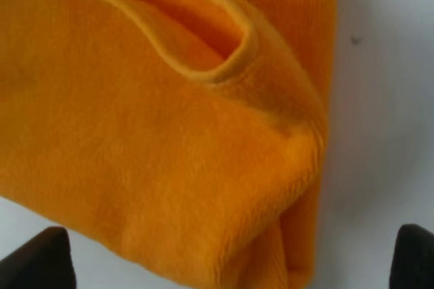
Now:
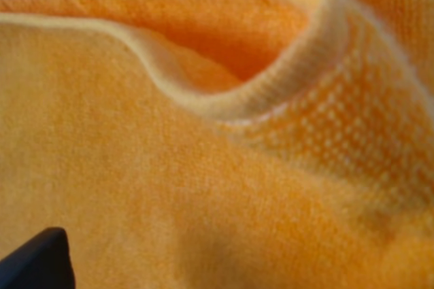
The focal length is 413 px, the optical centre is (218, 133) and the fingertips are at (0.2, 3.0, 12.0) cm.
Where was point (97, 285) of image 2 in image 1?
[88, 173]
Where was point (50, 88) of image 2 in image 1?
[62, 24]
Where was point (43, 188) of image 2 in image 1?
[48, 100]
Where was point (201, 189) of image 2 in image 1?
[178, 108]
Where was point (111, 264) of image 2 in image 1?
[101, 159]
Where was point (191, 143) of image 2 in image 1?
[172, 76]
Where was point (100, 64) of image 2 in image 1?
[105, 12]
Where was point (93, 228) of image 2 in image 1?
[88, 132]
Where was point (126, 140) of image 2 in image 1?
[120, 70]
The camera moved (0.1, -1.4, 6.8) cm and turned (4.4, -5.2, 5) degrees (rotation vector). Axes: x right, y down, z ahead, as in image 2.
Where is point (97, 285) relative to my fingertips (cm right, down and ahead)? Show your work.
In image 1: (88, 173)
Lens distortion: small
Corrected for the turn = (88, 173) rotated by (-4.4, 5.2, -5) degrees = (132, 213)
Shift in y = 213 - 285 = -72 px
Pixels from centre = 213 - 133 = 80 px
Depth = (focal length × move down - pixels from centre × move ahead) / shift = (413 × (-1.4) - 80 × 6.8) / (-72) = (-578.2 - 544) / (-72) = -1122.2 / (-72) = 15.6 cm
Right of the camera = (x - centre x) × depth / focal length = (97 - 218) × 15.6 / 413 = -4.6 cm
Down from the camera = (y - centre y) × depth / focal length = (285 - 133) × 15.6 / 413 = 5.7 cm
Offset = (right, down, depth) - fingertips = (-4.6, 5.7, 15.6) - (0.2, 3.0, 12.0) = (-4.8, 2.7, 3.6) cm
Between the fingers? no
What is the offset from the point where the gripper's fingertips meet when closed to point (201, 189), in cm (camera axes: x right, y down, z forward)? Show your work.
In image 1: (178, 108)
Lens distortion: small
Corrected for the turn = (178, 108) rotated by (-4.4, 5.2, -5) degrees = (215, 142)
Shift in y = 142 - 189 = -47 px
Pixels from centre = 142 - 133 = 9 px
Depth = (focal length × move down - pixels from centre × move ahead) / shift = (413 × (-1.4) - 9 × 6.8) / (-47) = (-578.2 - 61.2) / (-47) = -639.4 / (-47) = 13.6 cm
Right of the camera = (x - centre x) × depth / focal length = (201 - 218) × 13.6 / 413 = -0.6 cm
Down from the camera = (y - centre y) × depth / focal length = (189 - 133) × 13.6 / 413 = 1.8 cm
Offset = (right, down, depth) - fingertips = (-0.6, 1.8, 13.6) - (0.2, 3.0, 12.0) = (-0.8, -1.2, 1.6) cm
Between the fingers? no
